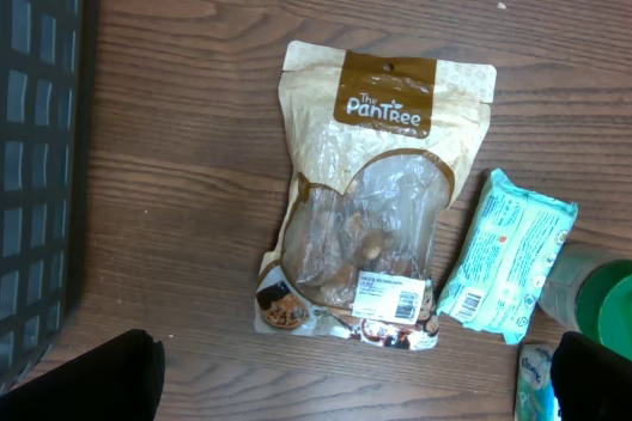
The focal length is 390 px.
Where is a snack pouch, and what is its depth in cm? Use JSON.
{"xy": [387, 115], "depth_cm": 27.8}
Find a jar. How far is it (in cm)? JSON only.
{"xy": [621, 300], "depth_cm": 24.3}
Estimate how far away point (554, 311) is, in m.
0.29
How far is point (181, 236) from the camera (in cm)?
31.2
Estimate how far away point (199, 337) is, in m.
0.32
